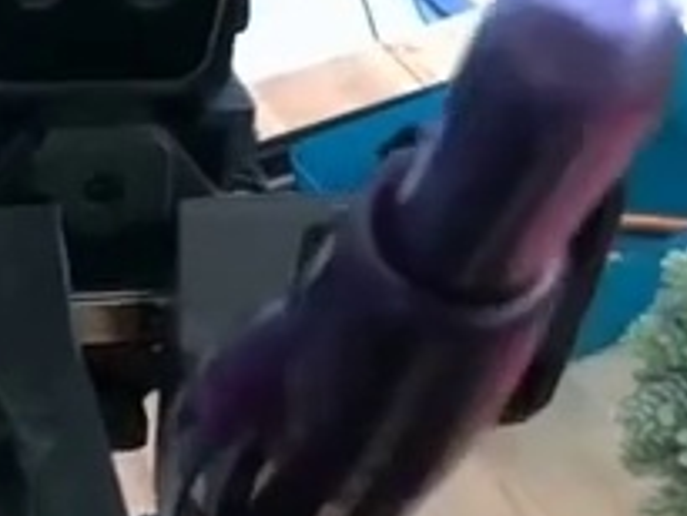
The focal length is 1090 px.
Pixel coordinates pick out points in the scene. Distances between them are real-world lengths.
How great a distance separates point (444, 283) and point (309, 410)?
0.014 meters

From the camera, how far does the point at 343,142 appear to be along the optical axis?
26.69 inches

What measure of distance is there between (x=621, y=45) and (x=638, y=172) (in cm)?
68.4

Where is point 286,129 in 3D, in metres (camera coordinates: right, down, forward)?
(-0.043, -0.090, 0.789)

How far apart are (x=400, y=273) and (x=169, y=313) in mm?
120

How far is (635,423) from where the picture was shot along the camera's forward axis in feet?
1.450

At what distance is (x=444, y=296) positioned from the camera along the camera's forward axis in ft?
0.207

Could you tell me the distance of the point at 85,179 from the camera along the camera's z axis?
0.603ft

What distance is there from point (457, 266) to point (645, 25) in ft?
0.049

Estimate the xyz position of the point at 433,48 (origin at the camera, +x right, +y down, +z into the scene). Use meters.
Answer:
(0.061, -0.153, 0.855)

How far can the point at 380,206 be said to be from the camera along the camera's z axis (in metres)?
0.065

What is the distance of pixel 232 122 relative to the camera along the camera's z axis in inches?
7.45

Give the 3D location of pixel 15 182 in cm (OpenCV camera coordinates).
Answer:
(-5.5, -1.3, 18.0)

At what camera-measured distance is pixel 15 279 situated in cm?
16.6

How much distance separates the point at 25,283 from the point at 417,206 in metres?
0.117

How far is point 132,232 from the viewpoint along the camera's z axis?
18.6cm

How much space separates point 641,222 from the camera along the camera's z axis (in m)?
0.676
